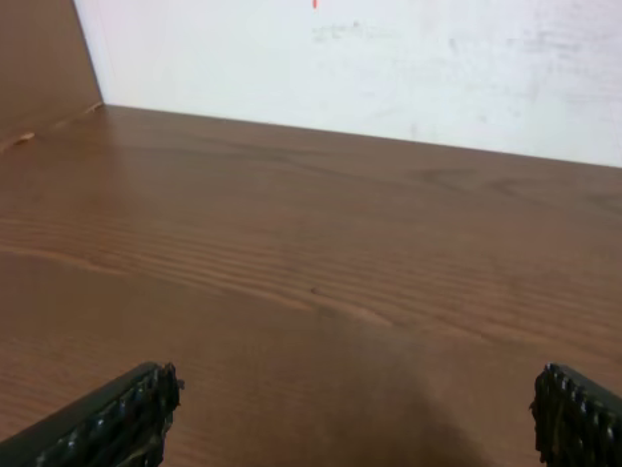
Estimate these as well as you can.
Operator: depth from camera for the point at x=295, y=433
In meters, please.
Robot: 0.254
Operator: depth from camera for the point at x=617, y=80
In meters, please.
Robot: 0.477
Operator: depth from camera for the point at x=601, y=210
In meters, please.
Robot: 0.448
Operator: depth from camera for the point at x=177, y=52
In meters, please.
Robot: 0.633
